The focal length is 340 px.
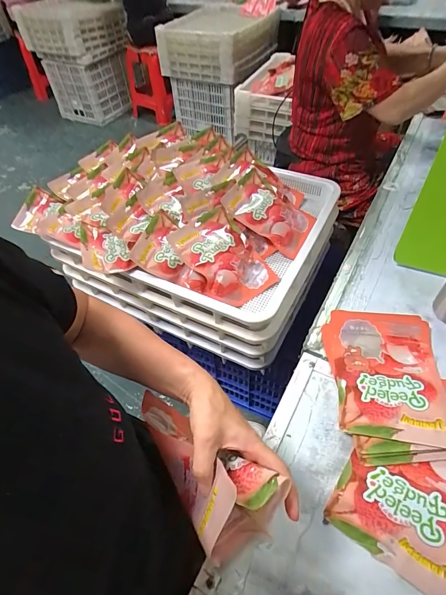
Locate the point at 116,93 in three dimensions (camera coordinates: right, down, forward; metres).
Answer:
(-0.743, -1.428, 2.366)

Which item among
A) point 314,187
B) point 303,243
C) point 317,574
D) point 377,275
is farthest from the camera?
point 314,187

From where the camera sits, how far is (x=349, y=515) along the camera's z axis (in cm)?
43.4

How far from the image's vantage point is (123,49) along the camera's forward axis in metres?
2.225

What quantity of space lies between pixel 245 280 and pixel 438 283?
1.240 feet

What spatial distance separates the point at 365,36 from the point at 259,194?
0.381 meters

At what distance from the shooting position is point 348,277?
27.22 inches

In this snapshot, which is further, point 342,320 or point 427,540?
point 342,320

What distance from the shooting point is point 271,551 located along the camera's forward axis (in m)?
0.417

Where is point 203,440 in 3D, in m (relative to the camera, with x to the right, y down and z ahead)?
(-0.020, 0.145, 0.345)

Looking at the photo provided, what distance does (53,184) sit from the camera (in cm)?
86.9

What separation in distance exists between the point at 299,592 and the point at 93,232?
713mm

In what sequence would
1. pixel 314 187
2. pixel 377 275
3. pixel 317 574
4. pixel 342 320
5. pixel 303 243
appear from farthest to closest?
pixel 314 187
pixel 303 243
pixel 377 275
pixel 342 320
pixel 317 574

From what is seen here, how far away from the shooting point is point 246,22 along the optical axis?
1.546 meters

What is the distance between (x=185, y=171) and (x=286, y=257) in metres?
0.314

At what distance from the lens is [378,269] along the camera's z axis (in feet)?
2.302

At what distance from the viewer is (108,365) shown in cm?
44.3

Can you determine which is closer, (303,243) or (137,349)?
(137,349)

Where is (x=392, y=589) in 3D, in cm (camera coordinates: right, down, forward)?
(19.4, 33.3, 38.7)

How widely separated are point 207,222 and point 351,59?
0.452 meters

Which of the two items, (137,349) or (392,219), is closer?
(137,349)

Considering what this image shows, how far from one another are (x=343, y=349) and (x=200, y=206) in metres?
0.439

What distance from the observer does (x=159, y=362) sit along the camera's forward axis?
1.382 ft
